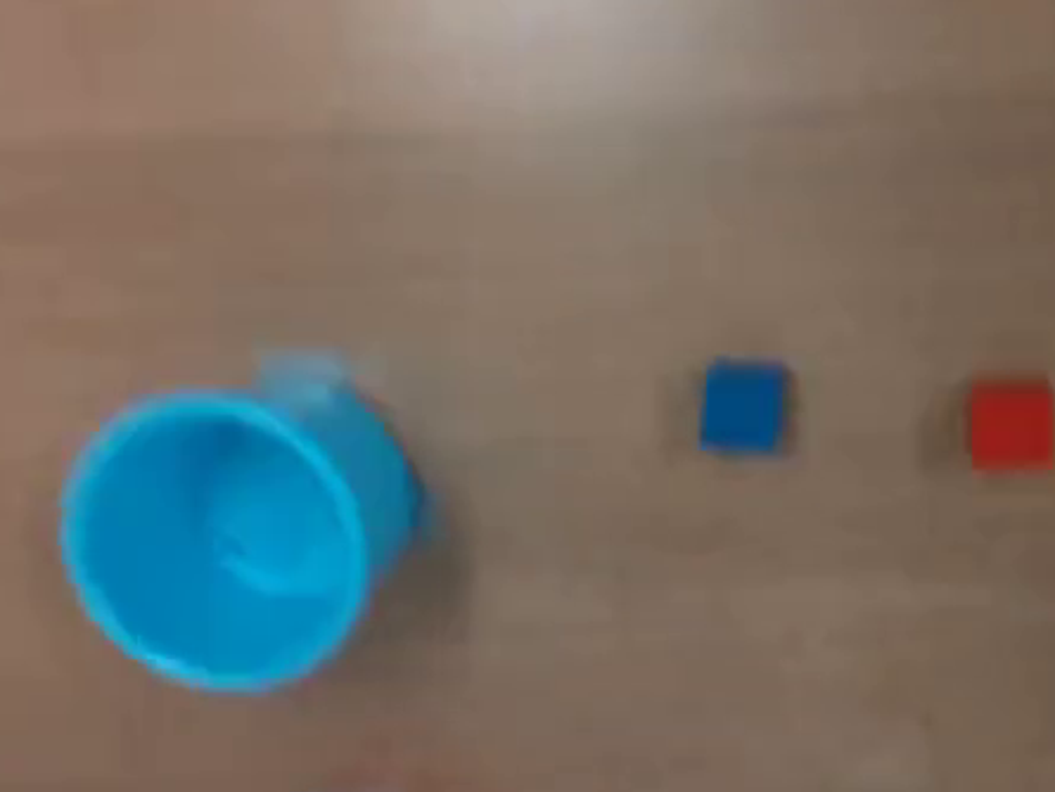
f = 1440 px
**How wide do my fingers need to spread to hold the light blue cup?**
11.8 cm

